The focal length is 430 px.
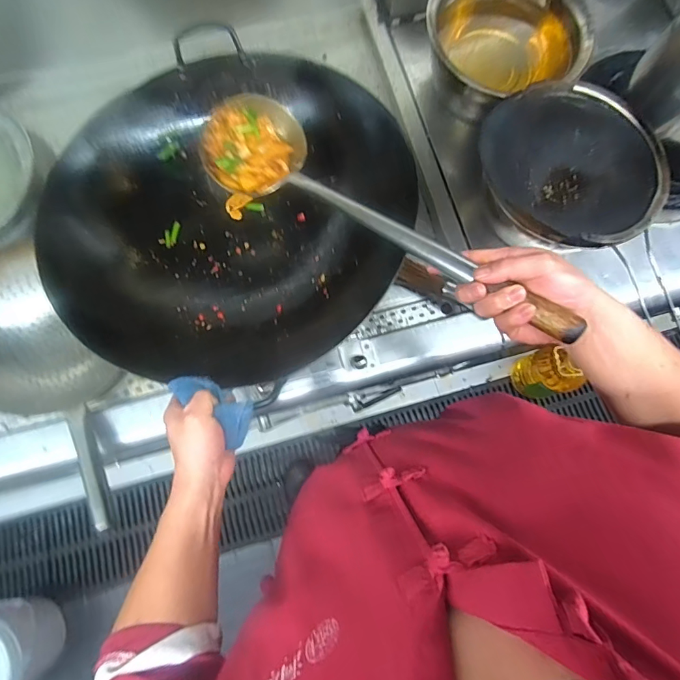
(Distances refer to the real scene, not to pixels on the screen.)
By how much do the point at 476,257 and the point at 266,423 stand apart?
650mm

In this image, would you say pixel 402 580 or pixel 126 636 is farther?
pixel 126 636

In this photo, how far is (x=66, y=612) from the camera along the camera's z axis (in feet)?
4.352

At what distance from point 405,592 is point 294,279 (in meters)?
0.543

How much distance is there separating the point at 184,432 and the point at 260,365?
0.624 ft

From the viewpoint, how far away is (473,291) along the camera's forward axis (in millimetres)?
407

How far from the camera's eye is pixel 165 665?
0.370m

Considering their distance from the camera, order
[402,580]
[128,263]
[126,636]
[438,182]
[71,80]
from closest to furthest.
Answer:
1. [402,580]
2. [126,636]
3. [128,263]
4. [438,182]
5. [71,80]

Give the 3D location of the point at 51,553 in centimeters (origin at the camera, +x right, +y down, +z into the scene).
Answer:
(-88.4, 65.3, 132.7)

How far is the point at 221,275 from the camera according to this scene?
2.429 feet

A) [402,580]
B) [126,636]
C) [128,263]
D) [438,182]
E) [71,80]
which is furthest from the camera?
[71,80]

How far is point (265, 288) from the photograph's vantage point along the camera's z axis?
72.6 centimetres

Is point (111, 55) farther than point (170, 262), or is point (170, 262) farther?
point (111, 55)

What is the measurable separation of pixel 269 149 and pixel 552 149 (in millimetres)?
507

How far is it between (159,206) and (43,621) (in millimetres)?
1267

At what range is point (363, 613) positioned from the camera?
255mm

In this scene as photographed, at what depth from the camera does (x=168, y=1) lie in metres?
0.983

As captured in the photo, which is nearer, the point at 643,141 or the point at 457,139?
the point at 643,141

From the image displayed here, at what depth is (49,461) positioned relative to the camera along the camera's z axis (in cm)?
72.6

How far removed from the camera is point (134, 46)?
1.007m

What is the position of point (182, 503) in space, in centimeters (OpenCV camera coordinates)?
(-16.0, 16.6, 43.8)

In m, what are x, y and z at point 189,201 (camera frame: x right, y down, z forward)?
(-0.267, -0.247, 0.772)

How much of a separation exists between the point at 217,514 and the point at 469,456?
27.2 cm
